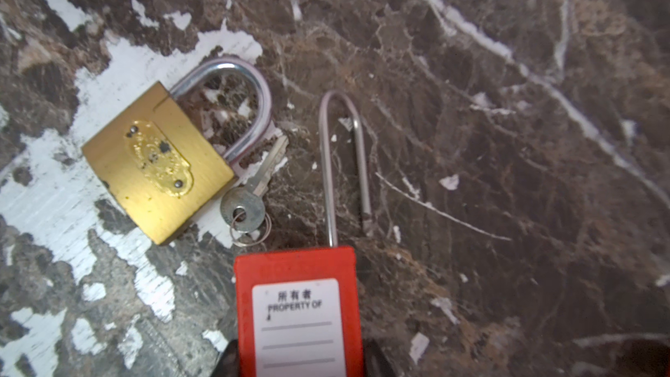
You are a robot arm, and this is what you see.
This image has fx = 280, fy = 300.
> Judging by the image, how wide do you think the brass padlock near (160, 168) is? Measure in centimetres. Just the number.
4.7
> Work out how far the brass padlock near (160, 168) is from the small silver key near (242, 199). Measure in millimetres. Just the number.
34
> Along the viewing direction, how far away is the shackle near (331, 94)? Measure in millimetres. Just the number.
124
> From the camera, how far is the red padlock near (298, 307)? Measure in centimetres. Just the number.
8.5
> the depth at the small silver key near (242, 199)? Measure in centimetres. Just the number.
11.9
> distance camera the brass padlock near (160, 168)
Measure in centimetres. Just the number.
10.3
